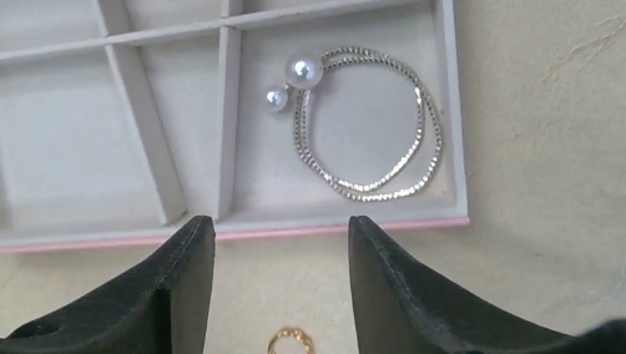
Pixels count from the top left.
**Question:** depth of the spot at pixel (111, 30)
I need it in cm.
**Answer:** The z-distance from the camera to the spot at pixel (111, 30) is 21.8 centimetres.

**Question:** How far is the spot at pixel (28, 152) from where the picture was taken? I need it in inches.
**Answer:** In camera coordinates, the spot at pixel (28, 152) has a depth of 10.1 inches.

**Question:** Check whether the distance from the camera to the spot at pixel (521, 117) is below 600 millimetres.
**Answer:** yes

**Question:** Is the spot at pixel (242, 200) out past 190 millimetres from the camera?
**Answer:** yes

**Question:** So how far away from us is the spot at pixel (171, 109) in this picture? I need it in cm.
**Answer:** Along the camera's viewing axis, the spot at pixel (171, 109) is 24.0 centimetres out.

